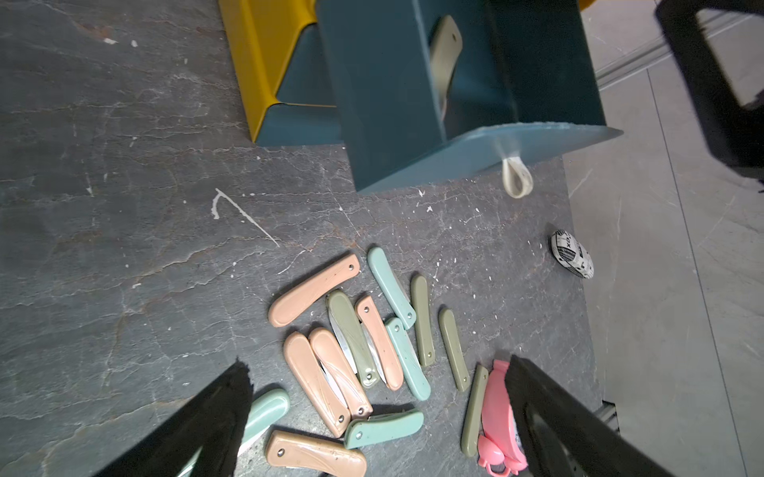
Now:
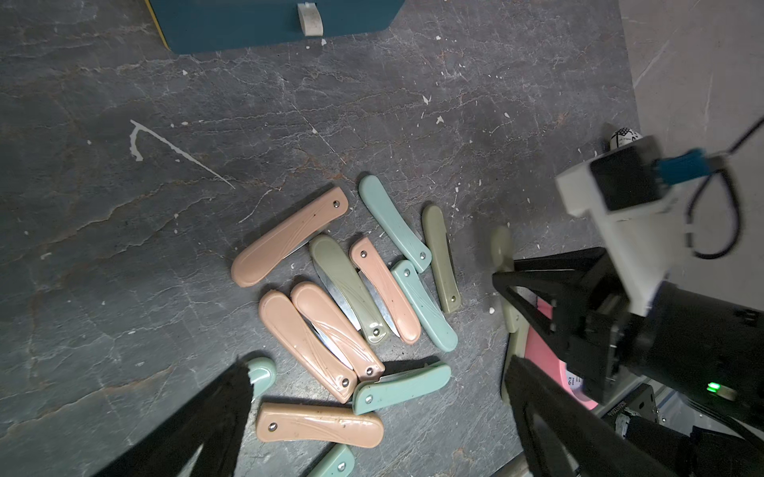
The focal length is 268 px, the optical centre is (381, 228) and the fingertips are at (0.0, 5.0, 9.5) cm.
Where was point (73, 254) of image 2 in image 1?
[156, 286]
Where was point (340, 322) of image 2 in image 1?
[343, 365]
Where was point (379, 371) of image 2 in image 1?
[368, 412]
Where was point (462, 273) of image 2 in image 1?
[437, 333]
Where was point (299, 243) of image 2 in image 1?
[321, 295]
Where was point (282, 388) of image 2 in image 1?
[290, 419]
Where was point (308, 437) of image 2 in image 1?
[306, 465]
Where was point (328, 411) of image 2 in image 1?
[325, 443]
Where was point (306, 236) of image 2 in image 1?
[326, 290]
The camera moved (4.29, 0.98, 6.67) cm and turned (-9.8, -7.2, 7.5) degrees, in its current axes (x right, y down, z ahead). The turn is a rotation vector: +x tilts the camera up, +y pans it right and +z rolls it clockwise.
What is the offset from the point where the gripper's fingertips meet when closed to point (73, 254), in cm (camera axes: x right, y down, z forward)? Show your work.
In image 1: (156, 286)
Lens distortion: small
With the camera's turn undone = (156, 286) rotated by (9.8, 7.2, -7.5) degrees = (219, 260)
Parallax in x = 219 - 73 = 146 px
Pixels from centre = 219 - 381 = -162 px
Depth = (focal length * move right - pixels from centre * move ahead) / parallax = (268 * 4.29 - (-162) * 6.67) / 146 = (1149.72 - (-1080.54)) / 146 = 2230.26 / 146 = 15.3 cm
Right of the camera = (x - centre x) * depth / focal length = (73 - 381) * 15.3 / 268 = -17.6 cm
Down from the camera = (y - centre y) * depth / focal length = (254 - 228) * 15.3 / 268 = 1.5 cm
From the fingertips = (right, down, depth) - fingertips = (-17.6, 1.5, 15.3) - (0.0, 5.0, 9.5) = (-17.6, -3.5, 5.8) cm
Between the fingers? no
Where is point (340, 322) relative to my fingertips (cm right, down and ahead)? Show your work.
In image 1: (343, 365)
Lens distortion: small
With the camera's turn undone = (343, 365) rotated by (9.8, 7.2, -7.5) degrees = (392, 312)
Parallax in x = 392 - 340 = 52 px
Pixels from centre = 392 - 381 = 11 px
Depth = (focal length * move right - pixels from centre * move ahead) / parallax = (268 * 4.29 - 11 * 6.67) / 52 = (1149.72 - 73.37) / 52 = 1076.35 / 52 = 20.7 cm
Right of the camera ≈ -3.1 cm
Down from the camera ≈ 6.9 cm
From the fingertips = (right, down, depth) - fingertips = (-3.1, 6.9, 20.7) - (0.0, 5.0, 9.5) = (-3.1, 1.9, 11.2) cm
Between the fingers? no
